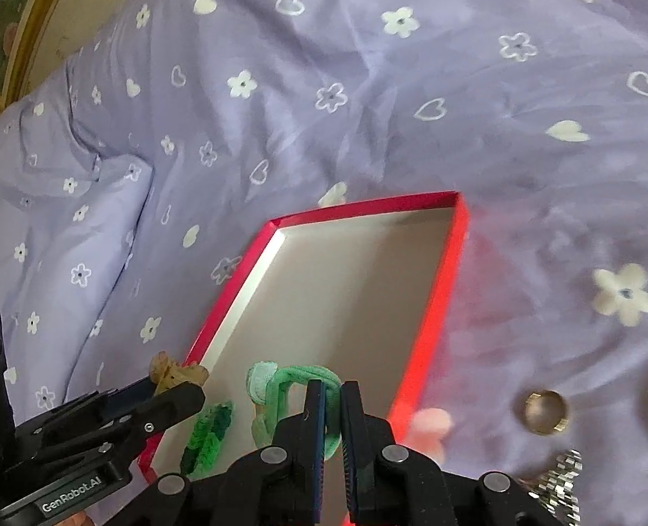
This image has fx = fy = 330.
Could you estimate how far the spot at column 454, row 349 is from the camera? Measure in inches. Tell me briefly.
From the lens, the spot at column 454, row 349 is about 6.9 in away.
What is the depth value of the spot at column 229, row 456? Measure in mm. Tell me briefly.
The camera is separated from the spot at column 229, row 456 by 209 mm.
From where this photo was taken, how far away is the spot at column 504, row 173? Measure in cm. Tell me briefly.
Measured from the camera, the spot at column 504, row 173 is 22.5 cm away.
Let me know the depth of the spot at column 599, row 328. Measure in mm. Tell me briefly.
The distance between the lens and the spot at column 599, row 328 is 128 mm.
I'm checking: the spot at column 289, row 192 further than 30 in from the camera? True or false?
false
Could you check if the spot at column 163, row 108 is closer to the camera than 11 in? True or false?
false
